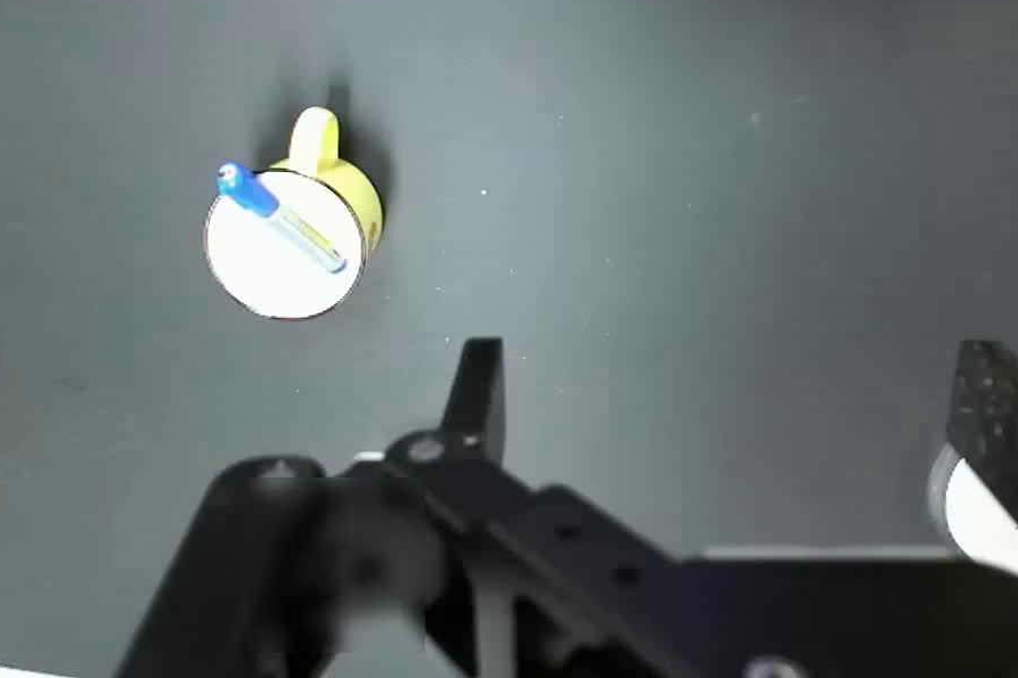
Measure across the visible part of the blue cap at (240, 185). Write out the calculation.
Actual size ≈ 3.8 cm
Edges: (218, 172), (277, 207)
Size in the image = √((277 - 218)² + (207 - 172)²) = 69 px
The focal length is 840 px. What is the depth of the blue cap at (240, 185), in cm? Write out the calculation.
Distance = focal length · actual size / size in the image = 840 · 3.8 / 69 = 46.3 cm
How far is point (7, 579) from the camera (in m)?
0.67
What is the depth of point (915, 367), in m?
0.64
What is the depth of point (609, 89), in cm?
56.7
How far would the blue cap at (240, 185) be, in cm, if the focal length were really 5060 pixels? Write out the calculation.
Distance = focal length · actual size / size in the image = 5060 · 3.8 / 69 = 278.7 cm
